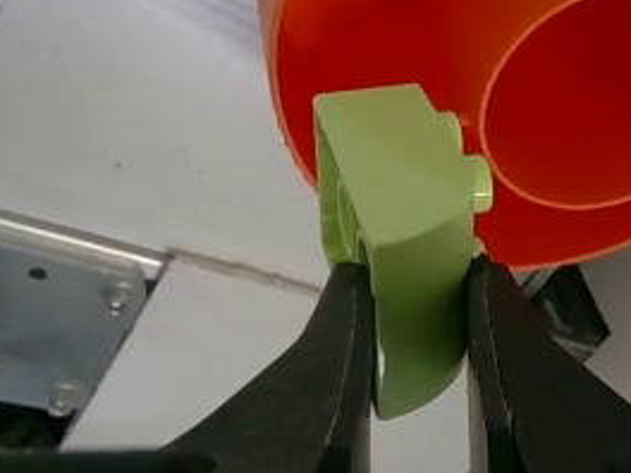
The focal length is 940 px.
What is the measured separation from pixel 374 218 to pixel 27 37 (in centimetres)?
21.0

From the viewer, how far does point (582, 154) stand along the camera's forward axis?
232 millimetres

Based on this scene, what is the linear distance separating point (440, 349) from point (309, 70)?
141 mm

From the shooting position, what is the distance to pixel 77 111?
0.327 meters

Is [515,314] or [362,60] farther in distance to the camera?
[362,60]

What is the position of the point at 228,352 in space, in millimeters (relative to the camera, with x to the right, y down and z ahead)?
(-35, 48, 408)

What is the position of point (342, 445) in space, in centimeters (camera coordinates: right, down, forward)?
(0.3, 1.7, 8.0)

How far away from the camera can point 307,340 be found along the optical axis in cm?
11.0

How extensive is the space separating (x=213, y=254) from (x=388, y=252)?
0.840ft

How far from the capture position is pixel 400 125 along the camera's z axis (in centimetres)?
14.5

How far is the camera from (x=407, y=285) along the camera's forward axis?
0.132 metres

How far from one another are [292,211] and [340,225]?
0.714 feet

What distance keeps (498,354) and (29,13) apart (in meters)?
0.241

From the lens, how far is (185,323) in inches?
15.46

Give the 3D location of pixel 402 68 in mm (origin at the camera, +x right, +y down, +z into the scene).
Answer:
(25, -47, 261)

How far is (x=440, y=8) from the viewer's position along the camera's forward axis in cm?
22.6

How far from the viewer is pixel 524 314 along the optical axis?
0.115 metres

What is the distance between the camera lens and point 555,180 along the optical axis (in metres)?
0.226

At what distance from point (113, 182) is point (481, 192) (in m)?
0.233
